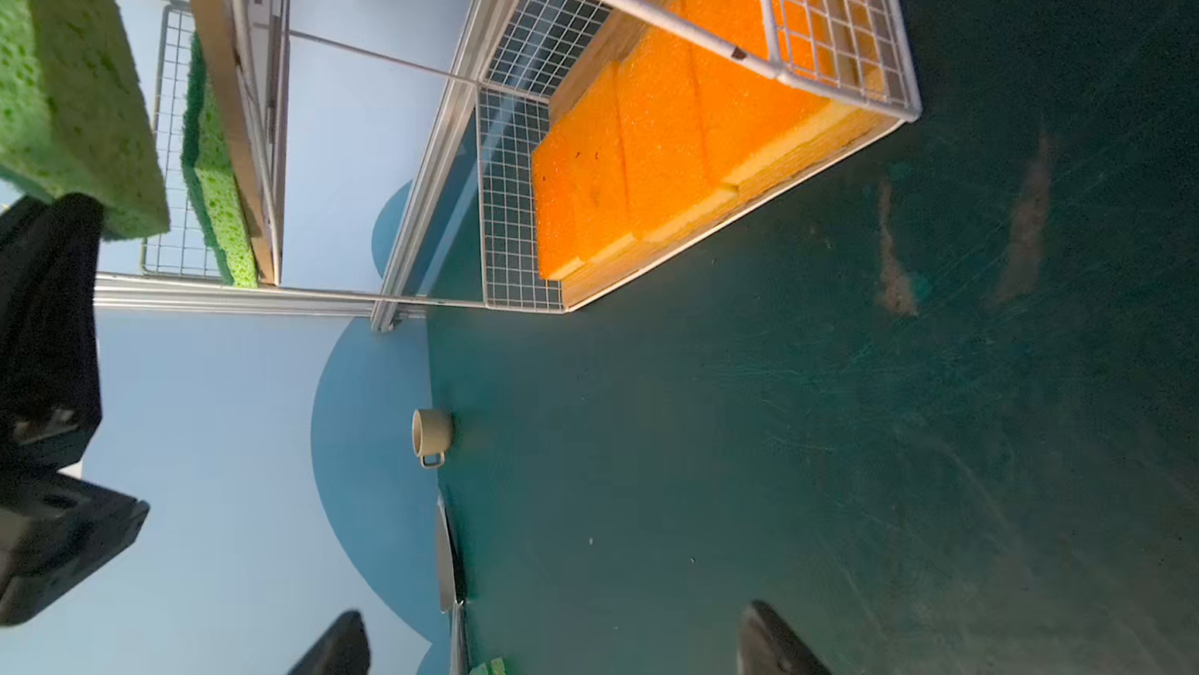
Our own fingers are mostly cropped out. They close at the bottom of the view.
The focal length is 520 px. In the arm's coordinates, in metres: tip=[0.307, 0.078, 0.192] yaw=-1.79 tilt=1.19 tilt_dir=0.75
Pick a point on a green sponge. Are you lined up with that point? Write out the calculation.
Green sponge: at (45, 108)
Where the gripper would land if it went straight down: (1037, 537)
Error right in the picture ≈ -0.083 m
Error up in the picture ≈ 0.112 m
Picture right, in the arm's axes = (cos(yaw), sin(yaw)) = (cos(-1.79), sin(-1.79)) = (-0.217, -0.976)
Picture up, in the arm's axes = (-sin(yaw), cos(yaw)) = (0.976, -0.217)
Move = error right × picture right + error up × picture up = -0.083 × (-0.217, -0.976) + 0.112 × (0.976, -0.217) = (0.127, 0.057) m
New position = tip + move = (0.307, 0.078) + (0.127, 0.057) = (0.434, 0.135) m
Distance to move = √(0.127² + 0.057²) = 0.139 m
Lined up (within 0.02 m)? 0.139 ≥ 0.02, so no
